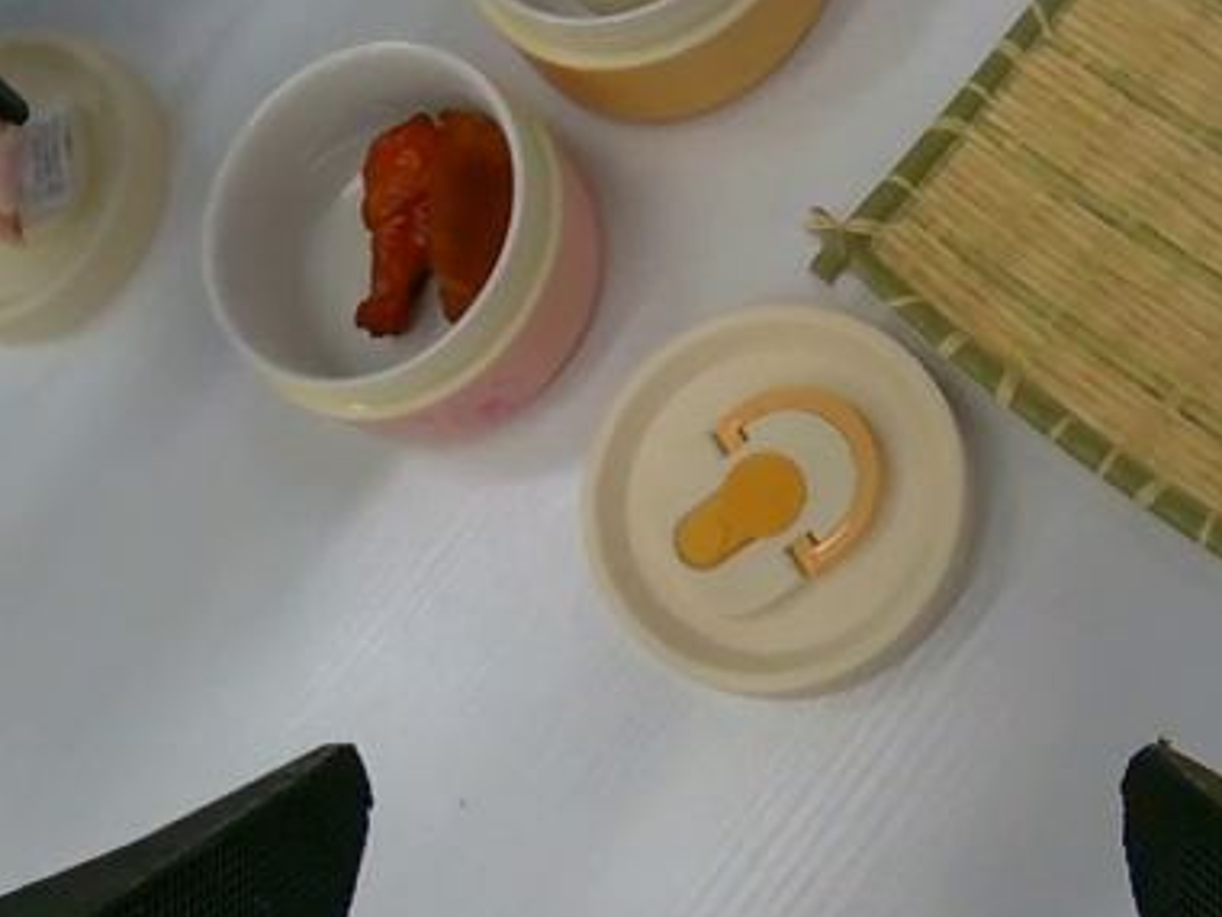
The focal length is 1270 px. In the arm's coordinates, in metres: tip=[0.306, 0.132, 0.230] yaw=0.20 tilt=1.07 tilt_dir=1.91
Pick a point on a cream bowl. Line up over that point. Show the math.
Cream bowl: at (287, 242)
Going straight down, the gripper lands at: (935, 802)
Error right in the picture ≈ -0.202 m
Error up in the picture ≈ 0.178 m
Picture right, in the arm's axes = (cos(yaw), sin(yaw)) = (cos(0.20), sin(0.20)) = (0.980, 0.199)
Picture up, in the arm's axes = (-sin(yaw), cos(yaw)) = (-0.199, 0.980)
Move = error right × picture right + error up × picture up = -0.202 × (0.980, 0.199) + 0.178 × (-0.199, 0.980) = (-0.233, 0.134) m
Target = tip + move = (0.306, 0.132) + (-0.233, 0.134) = (0.073, 0.266) m
Length of the move = √((-0.233)² + 0.134²) = 0.269 m
Lined up to begin with (within 0.02 m)? 0.269 ≥ 0.02, so no
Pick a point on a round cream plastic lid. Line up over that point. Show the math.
Round cream plastic lid: at (779, 468)
Going straight down, the gripper lands at: (935, 802)
Error right in the picture ≈ -0.040 m
Error up in the picture ≈ 0.094 m
Picture right, in the arm's axes = (cos(yaw), sin(yaw)) = (cos(0.20), sin(0.20)) = (0.980, 0.199)
Picture up, in the arm's axes = (-sin(yaw), cos(yaw)) = (-0.199, 0.980)
Move = error right × picture right + error up × picture up = -0.040 × (0.980, 0.199) + 0.094 × (-0.199, 0.980) = (-0.058, 0.084) m
Target = tip + move = (0.306, 0.132) + (-0.058, 0.084) = (0.248, 0.216) m
Length of the move = √((-0.058)² + 0.084²) = 0.102 m
Lined up to begin with (within 0.02 m)? 0.102 ≥ 0.02, so no
